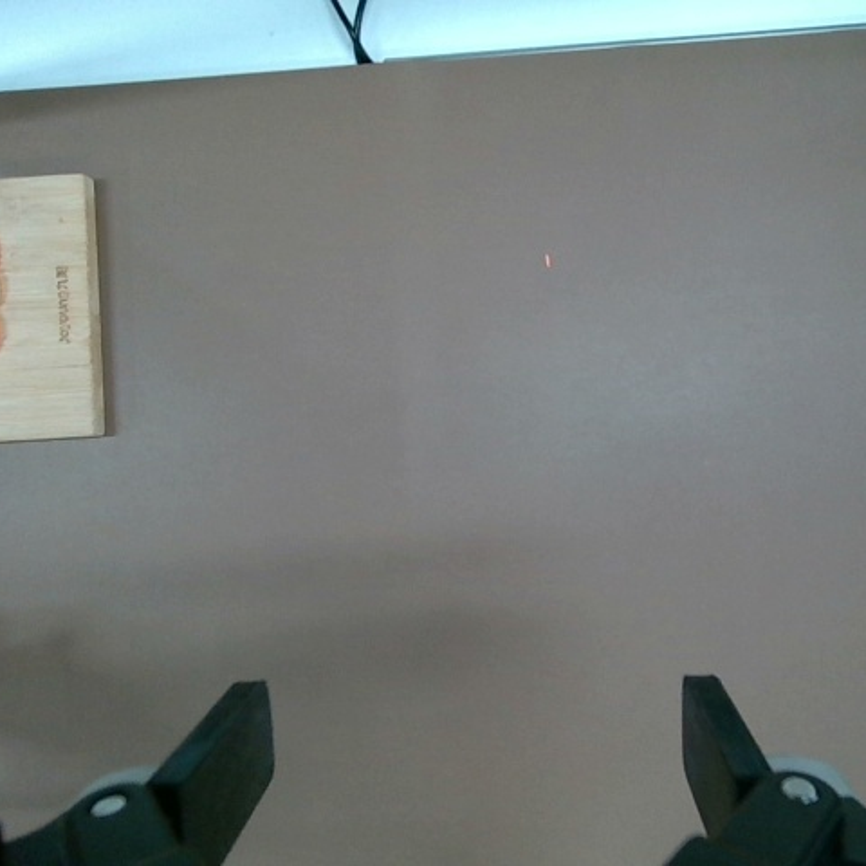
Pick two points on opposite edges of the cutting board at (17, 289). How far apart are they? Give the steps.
Physical span: about 23.6 cm
Opposite edges: (12, 179), (24, 439)
Apparent span = sqrt((24 - 12)^2 + (439 - 179)^2) = 260 px
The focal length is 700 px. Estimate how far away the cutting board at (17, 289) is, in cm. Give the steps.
Distance = focal length * physical span / apparent span = 700 * 23.6 / 260 = 63.5 cm
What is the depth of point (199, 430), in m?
0.637
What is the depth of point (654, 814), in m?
0.622
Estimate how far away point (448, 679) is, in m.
0.628
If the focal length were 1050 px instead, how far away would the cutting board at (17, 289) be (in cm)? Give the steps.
Distance = focal length * physical span / apparent span = 1050 * 23.6 / 260 = 95.3 cm
